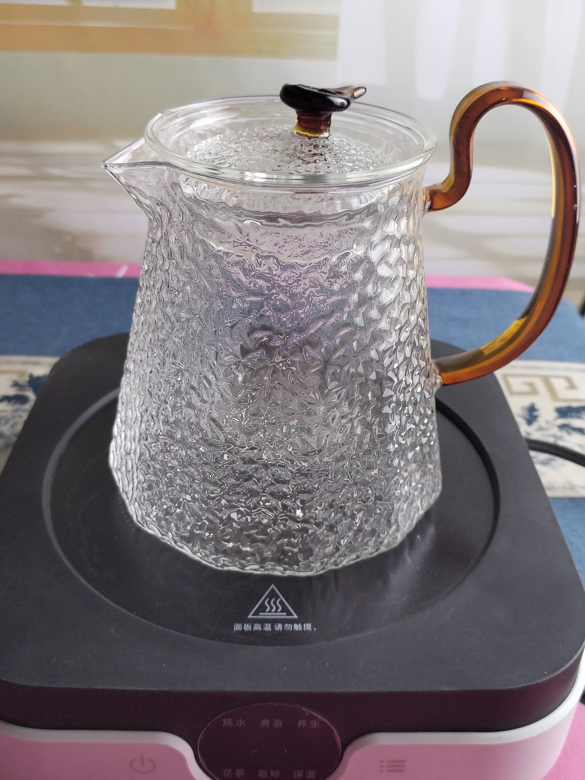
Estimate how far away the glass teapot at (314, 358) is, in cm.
27.8
